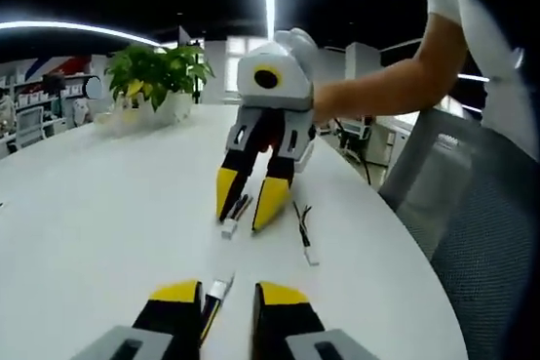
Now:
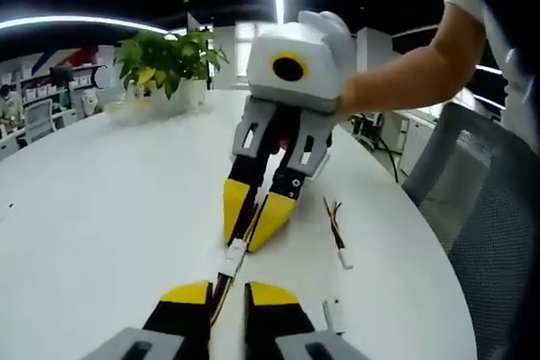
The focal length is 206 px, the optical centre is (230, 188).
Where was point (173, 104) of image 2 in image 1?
[159, 117]
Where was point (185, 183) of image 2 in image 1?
[165, 188]
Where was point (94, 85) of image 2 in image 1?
[84, 95]
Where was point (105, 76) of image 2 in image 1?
[96, 87]
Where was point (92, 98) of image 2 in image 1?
[83, 106]
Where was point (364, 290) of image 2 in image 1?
[329, 284]
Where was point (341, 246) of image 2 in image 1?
[307, 244]
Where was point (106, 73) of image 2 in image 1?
[97, 84]
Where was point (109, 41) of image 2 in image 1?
[102, 51]
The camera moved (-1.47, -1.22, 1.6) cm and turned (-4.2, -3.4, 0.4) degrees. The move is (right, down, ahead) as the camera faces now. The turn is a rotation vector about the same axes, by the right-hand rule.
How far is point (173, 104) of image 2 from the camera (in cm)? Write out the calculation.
In image 1: (159, 117)
Lens distortion: too large to triangulate
Depth ≈ 60.2 cm
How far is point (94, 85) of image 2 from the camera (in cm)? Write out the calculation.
In image 1: (84, 95)
Lens distortion: too large to triangulate
Depth ≈ 145.9 cm
